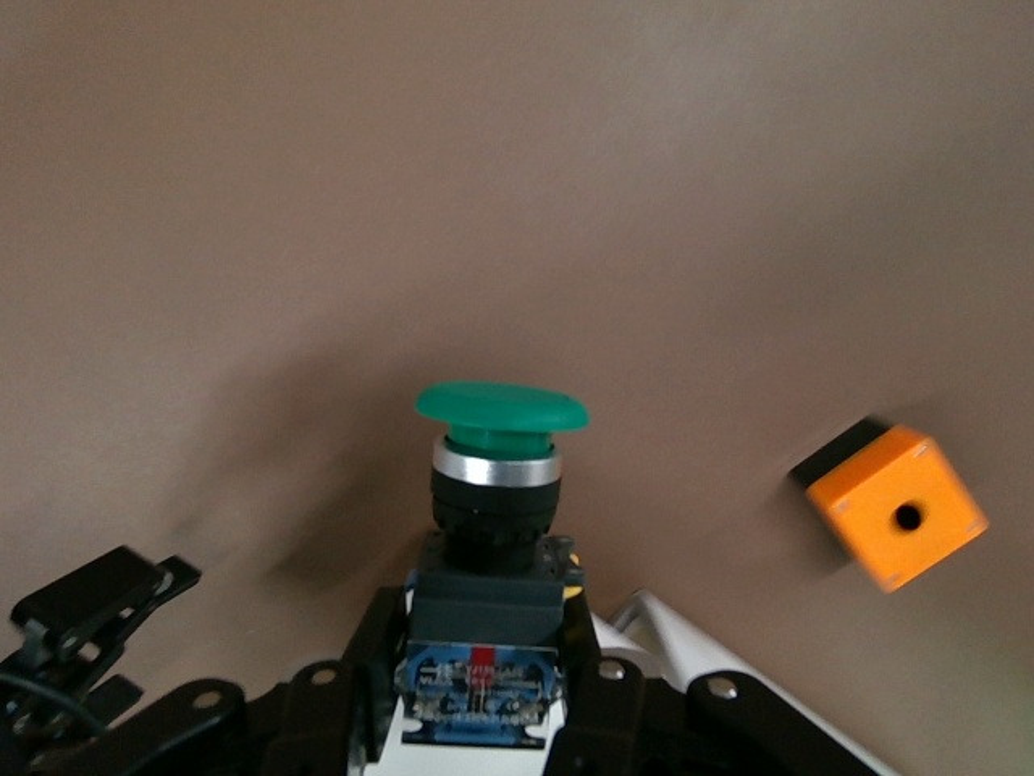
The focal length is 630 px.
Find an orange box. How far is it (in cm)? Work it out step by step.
Position in the image: (889, 505)
Edge pixels: (837, 535), (946, 459)
Size in pixels = sqrt((946 - 837)^2 + (535 - 459)^2) = 133 px
Real size ≈ 8.1 cm
Distance from the camera = focal length * real size / size in pixels = 630 * 8.1 / 133 = 38.4 cm
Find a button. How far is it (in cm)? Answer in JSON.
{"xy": [493, 501], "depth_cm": 12.9}
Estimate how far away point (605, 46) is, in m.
0.391
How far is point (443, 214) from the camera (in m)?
0.411
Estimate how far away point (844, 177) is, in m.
0.410
